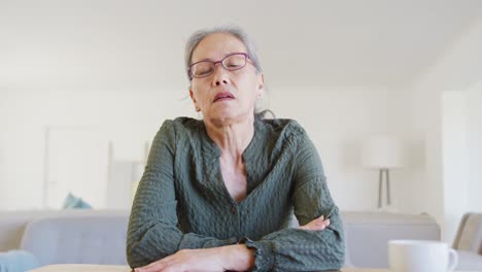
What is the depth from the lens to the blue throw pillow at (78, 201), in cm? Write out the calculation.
Edges: (62, 207), (92, 207)
Physical size across the view ≈ 21.6 cm
Apparent size = 92 − 62 = 30 px
Focal length ≈ 520 px
Depth = focal length × physical size / apparent size = 520 × 21.6 / 30 = 374.4 cm
